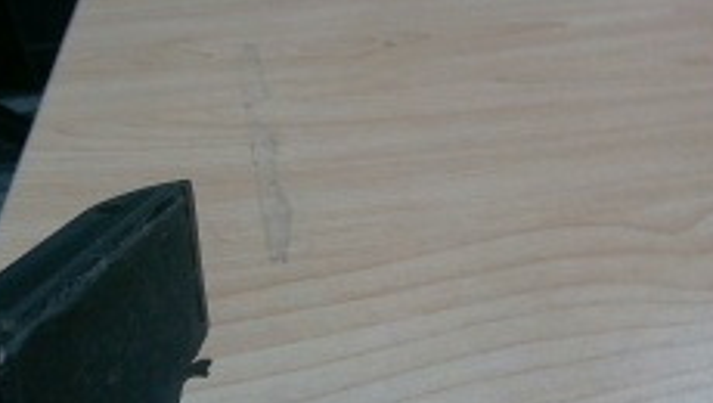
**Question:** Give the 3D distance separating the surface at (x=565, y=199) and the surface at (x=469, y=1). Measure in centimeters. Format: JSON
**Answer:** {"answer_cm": 18.2}

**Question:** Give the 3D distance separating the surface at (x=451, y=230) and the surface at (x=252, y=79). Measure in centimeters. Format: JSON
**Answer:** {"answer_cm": 13.2}

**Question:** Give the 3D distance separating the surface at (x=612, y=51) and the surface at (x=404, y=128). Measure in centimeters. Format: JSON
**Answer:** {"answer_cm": 12.1}

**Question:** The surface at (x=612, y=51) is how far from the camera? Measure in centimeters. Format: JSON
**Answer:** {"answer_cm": 30.5}

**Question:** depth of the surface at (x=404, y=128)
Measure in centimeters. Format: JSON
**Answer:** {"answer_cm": 25.7}

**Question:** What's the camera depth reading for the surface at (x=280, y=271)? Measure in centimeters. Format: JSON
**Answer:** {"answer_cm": 19.8}

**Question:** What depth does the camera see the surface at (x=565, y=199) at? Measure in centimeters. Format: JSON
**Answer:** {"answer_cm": 21.6}

